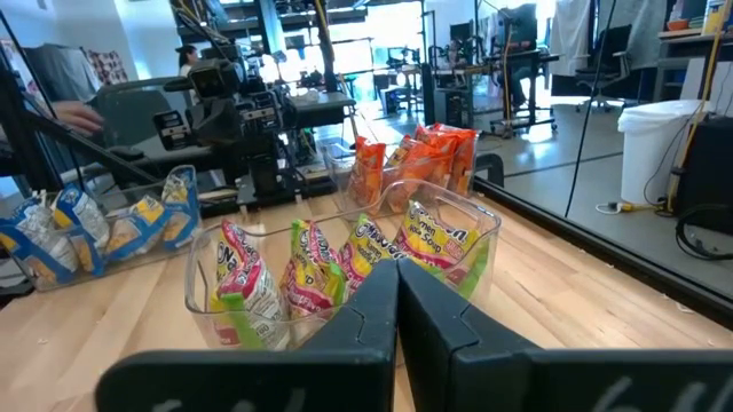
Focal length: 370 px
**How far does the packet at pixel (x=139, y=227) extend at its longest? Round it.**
11 cm

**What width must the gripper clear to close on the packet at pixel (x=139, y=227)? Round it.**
6 cm

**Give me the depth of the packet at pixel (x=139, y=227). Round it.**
56 cm

